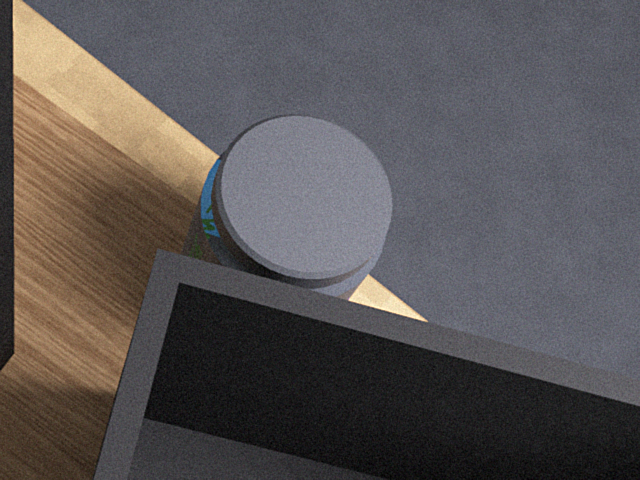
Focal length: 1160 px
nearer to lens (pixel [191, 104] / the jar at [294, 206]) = jar at [294, 206]
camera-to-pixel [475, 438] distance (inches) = 18
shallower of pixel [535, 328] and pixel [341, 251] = pixel [341, 251]
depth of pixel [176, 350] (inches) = 17
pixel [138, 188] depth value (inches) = 22
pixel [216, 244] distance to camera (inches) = 18
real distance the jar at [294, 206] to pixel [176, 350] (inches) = 3
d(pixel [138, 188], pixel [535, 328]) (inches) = 37
